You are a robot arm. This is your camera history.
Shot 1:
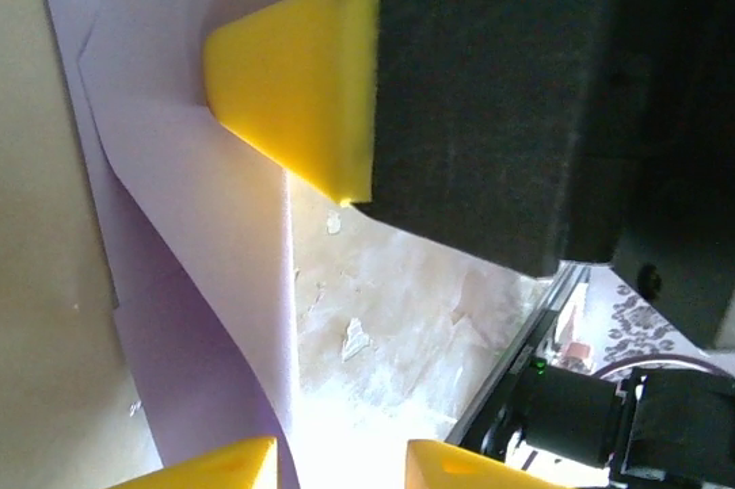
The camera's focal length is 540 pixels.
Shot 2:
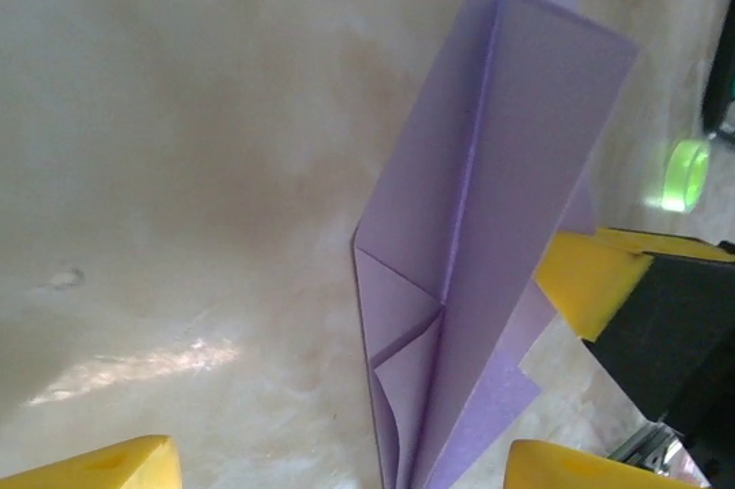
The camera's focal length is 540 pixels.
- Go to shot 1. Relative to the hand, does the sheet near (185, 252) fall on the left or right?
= left
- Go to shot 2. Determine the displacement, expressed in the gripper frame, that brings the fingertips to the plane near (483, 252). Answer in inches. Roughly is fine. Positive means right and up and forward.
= (2, 0, 3)
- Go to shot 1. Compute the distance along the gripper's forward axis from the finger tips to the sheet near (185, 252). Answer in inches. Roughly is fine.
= 1
